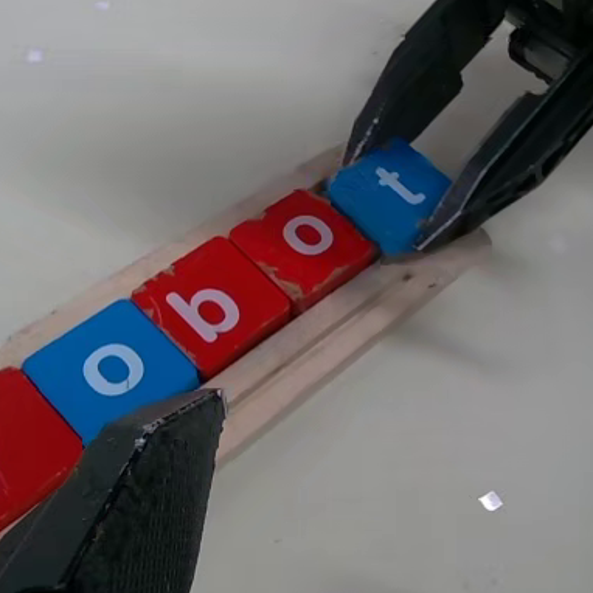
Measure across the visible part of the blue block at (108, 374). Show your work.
Actual size ≈ 3.1 cm
Edges: (56, 408), (166, 338)
Size in the image = √((166 - 56)² + (408 - 338)²) = 130 px
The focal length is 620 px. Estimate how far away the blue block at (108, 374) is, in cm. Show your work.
Depth = focal length × actual size / size in the image = 620 × 3.1 / 130 = 14.8 cm
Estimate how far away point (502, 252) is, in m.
0.199
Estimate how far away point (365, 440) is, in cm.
16.2
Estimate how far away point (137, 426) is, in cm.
7.8
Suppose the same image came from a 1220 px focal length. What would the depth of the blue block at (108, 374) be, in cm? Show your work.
Depth = focal length × actual size / size in the image = 1220 × 3.1 / 130 = 29.1 cm
